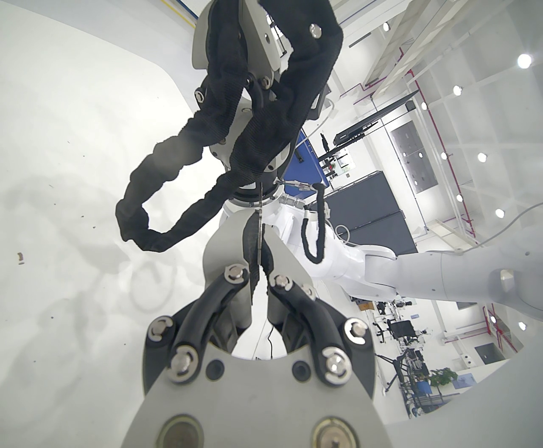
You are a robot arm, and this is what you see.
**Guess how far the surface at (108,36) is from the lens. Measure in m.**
roughly 1.358 meters

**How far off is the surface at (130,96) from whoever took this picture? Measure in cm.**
roughly 39.9 centimeters

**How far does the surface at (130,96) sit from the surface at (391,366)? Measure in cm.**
roughly 576.7 centimeters

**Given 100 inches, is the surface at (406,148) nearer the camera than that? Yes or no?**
no

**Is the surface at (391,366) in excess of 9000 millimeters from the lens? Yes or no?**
no

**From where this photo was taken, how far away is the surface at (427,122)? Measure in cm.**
roughly 505.2 centimeters

